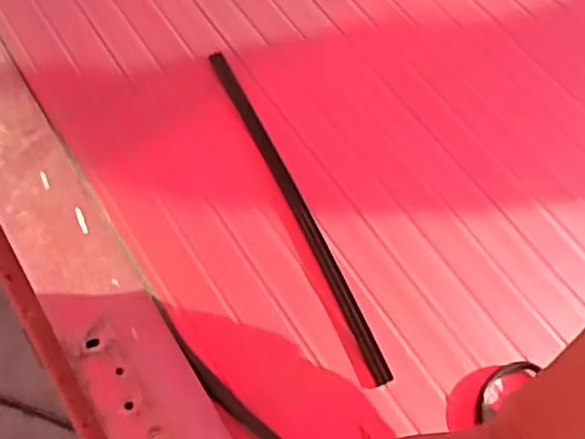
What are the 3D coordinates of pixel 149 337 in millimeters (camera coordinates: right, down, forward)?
(-92, 76, 473)

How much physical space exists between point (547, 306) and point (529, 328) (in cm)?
2.2

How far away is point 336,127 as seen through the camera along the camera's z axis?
1.868 ft

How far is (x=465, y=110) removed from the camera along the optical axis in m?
0.575

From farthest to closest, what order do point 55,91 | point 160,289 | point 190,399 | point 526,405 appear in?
point 55,91 > point 160,289 > point 190,399 > point 526,405

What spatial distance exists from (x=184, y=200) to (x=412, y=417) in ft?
0.741

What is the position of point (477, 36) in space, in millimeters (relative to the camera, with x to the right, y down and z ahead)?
(154, -152, 606)

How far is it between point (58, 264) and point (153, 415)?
12.6 centimetres

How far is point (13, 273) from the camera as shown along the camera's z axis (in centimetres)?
52.8

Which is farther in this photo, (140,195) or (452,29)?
(452,29)

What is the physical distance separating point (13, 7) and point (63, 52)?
0.066 meters

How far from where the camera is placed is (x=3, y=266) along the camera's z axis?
53.1cm

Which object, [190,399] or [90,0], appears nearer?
[190,399]

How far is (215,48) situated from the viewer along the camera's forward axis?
60.2cm

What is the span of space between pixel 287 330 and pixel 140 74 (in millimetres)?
256

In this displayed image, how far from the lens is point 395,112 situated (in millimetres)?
576

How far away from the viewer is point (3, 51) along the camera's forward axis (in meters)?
0.588

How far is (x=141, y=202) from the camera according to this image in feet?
1.770

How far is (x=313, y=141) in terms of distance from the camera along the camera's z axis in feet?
1.843

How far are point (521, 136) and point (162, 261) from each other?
28.6cm

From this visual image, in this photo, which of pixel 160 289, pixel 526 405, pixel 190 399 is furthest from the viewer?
pixel 160 289

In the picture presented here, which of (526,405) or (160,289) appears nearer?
(526,405)

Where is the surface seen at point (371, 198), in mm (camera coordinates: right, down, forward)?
(58, -15, 535)
